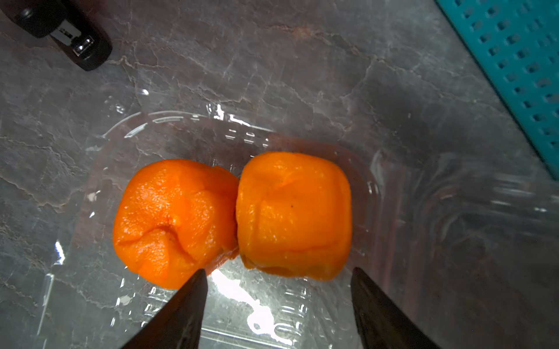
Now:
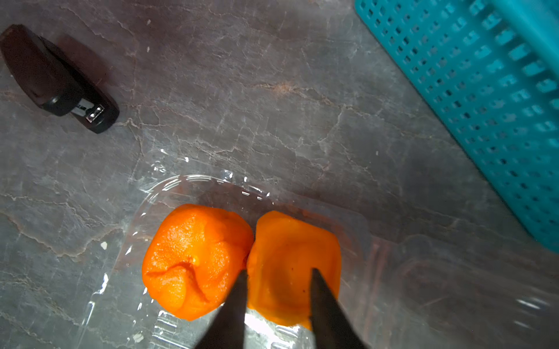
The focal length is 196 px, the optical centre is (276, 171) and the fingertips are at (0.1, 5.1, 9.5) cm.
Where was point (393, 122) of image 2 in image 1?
[431, 80]
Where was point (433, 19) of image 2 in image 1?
out of view
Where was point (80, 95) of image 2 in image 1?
[62, 15]
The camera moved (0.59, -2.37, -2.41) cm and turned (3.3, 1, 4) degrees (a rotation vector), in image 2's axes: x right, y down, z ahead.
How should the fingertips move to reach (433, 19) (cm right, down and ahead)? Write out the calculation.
Match in image 1: out of view, so can't triangulate
Depth ≈ 13.2 cm
Right of the camera ≈ 10.7 cm
Down from the camera ≈ -9.6 cm
Offset = (right, down, depth) - fingertips = (10.7, -9.6, 13.2) - (0.1, 5.1, 9.5) = (10.6, -14.7, 3.7) cm
Between the fingers? no
